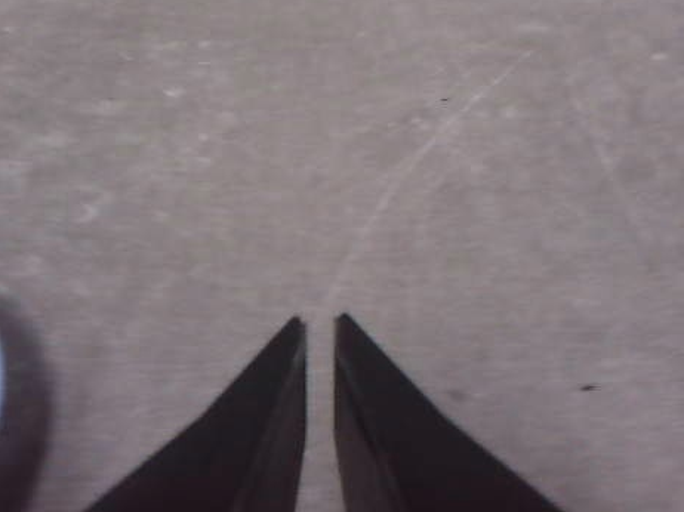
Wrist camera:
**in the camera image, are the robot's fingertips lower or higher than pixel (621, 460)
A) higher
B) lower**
A)

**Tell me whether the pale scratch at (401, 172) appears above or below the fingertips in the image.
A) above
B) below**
A)

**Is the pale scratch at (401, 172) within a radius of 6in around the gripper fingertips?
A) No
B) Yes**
A)

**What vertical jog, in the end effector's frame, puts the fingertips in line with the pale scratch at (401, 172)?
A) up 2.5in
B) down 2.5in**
B)

